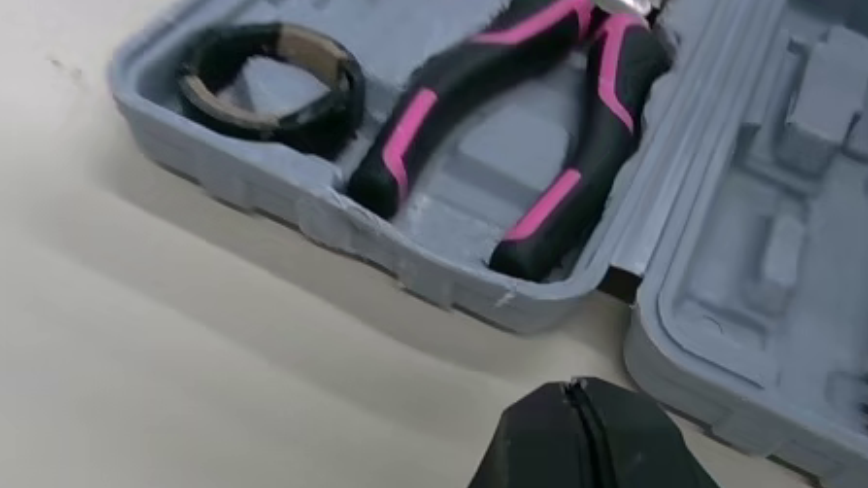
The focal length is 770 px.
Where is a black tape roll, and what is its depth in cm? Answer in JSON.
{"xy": [319, 127], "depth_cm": 17.5}
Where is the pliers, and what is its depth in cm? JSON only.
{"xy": [608, 8], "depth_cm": 22.5}
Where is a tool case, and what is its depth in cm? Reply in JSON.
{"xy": [764, 232], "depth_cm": 19.6}
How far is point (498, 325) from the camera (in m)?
0.175
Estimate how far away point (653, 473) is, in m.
0.072
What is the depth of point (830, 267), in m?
0.197
